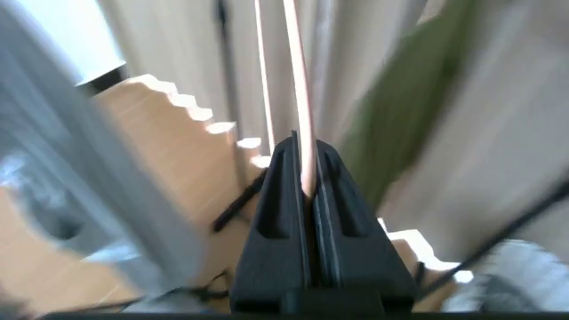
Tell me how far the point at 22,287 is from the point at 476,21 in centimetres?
160.9

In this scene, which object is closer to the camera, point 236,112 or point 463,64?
point 463,64

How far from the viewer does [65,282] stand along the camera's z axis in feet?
3.439

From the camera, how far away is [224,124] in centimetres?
147.5

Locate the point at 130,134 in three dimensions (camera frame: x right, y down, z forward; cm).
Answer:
(-77.4, -13.1, 145.0)

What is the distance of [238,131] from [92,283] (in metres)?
0.842

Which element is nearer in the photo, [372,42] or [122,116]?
[372,42]

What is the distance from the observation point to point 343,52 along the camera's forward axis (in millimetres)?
807

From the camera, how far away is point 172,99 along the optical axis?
4.978ft

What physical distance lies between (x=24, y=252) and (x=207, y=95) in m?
0.962

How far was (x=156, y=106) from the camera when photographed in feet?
5.083

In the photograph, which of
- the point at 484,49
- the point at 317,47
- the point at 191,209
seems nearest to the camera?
the point at 484,49

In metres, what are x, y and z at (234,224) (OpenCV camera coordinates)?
(-0.202, 0.265, 1.195)

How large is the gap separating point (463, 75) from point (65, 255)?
57.39 inches

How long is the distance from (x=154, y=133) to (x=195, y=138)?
21.5 cm

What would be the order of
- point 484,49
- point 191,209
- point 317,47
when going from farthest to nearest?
point 191,209 > point 317,47 > point 484,49

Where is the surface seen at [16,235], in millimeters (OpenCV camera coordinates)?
(-1077, 301, 1147)

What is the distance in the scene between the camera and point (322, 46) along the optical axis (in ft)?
2.752

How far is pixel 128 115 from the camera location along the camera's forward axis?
4.970 ft

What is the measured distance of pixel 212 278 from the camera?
1.089m

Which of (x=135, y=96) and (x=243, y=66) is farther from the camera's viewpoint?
(x=135, y=96)

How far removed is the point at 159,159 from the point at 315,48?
35.87 inches

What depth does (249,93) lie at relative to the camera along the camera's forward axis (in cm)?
116.5
